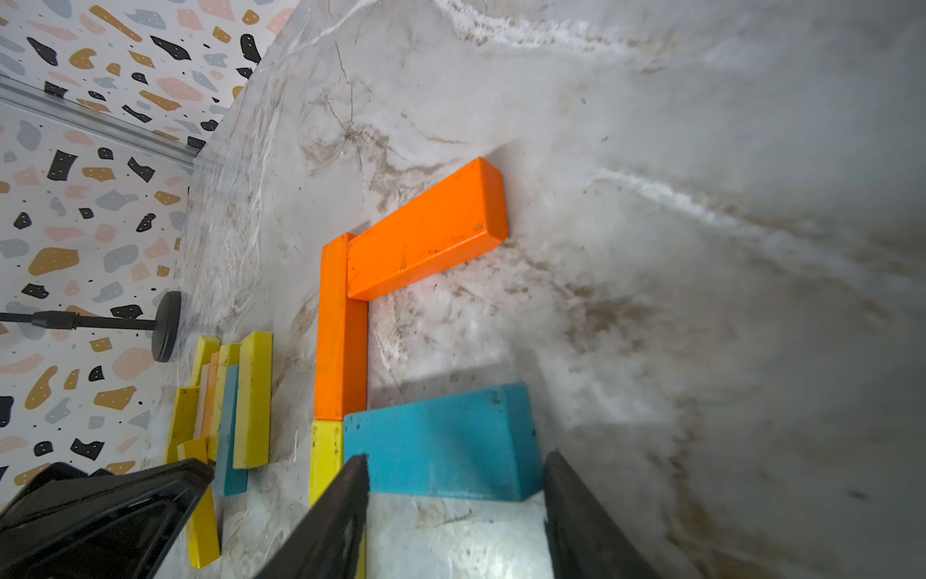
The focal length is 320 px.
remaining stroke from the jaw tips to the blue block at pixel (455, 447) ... 0.9 centimeters.
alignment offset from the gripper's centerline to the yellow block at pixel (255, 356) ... 15.3 centimeters to the left, then 6.5 centimeters down.
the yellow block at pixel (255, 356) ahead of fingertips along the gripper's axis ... 13.4 centimeters.
